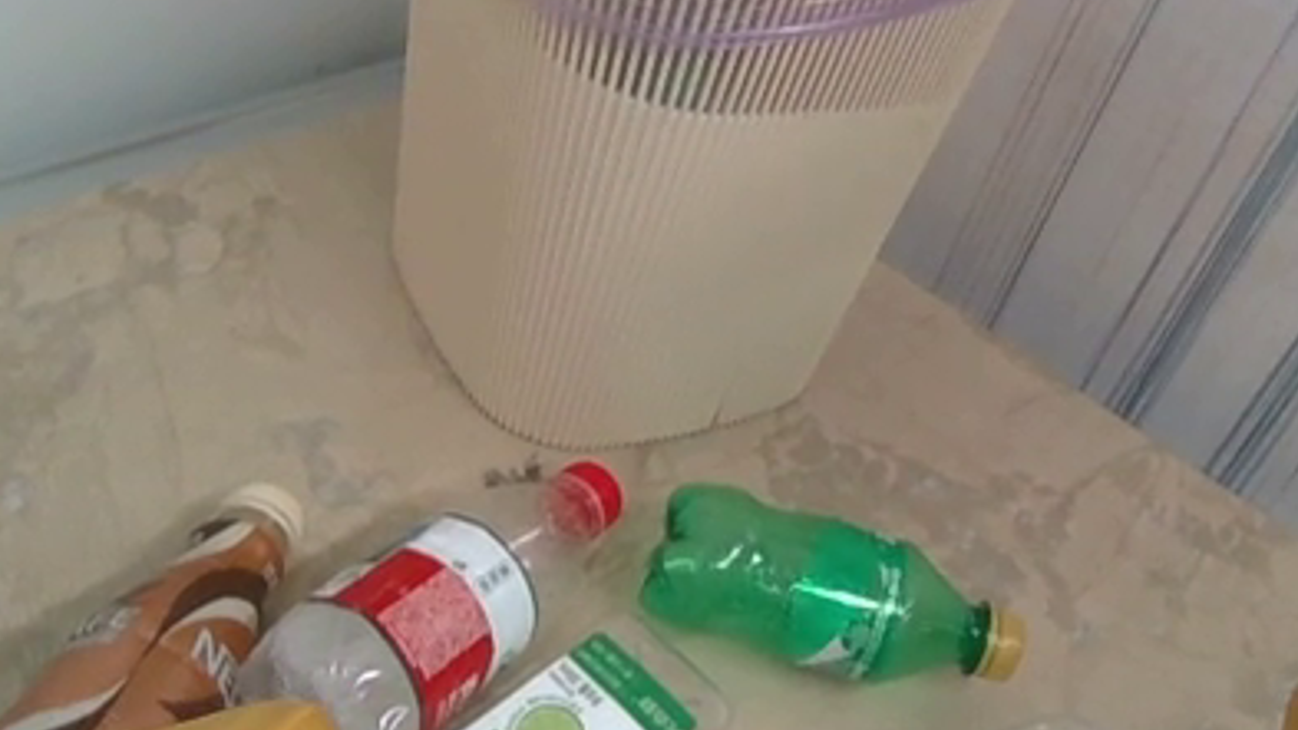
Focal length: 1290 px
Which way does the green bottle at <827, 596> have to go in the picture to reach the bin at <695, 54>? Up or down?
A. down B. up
B. up

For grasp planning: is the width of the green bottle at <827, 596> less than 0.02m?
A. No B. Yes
A. No

